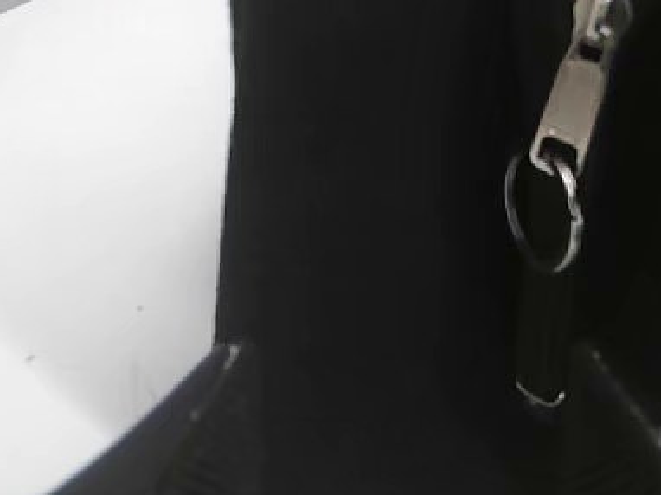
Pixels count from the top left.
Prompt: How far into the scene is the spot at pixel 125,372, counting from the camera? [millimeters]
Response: Approx. 292 mm

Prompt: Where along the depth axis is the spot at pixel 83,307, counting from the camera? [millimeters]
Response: Approx. 309 mm

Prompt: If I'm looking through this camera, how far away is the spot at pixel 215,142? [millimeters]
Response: Approx. 374 mm

